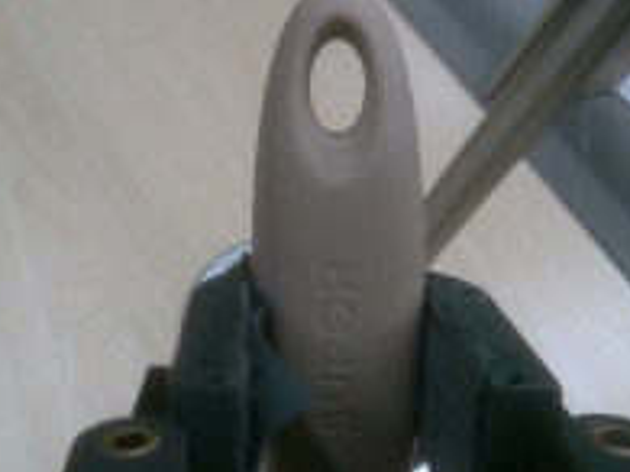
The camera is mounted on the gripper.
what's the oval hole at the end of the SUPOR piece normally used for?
It's normally used to hang the item on a hook.

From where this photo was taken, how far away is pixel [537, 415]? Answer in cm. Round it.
Approximately 7 cm.

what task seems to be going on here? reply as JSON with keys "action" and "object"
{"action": "gripping", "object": "tan handle marked SUPOR"}

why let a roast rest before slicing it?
Resting helps the meat hold on to its juices when it's cut.

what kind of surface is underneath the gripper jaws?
A light wood-grain surface is under the jaws.

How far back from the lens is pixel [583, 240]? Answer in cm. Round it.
Approximately 49 cm.

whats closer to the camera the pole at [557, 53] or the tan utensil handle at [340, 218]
The tan utensil handle.

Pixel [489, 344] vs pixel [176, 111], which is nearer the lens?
Pixel [489, 344].

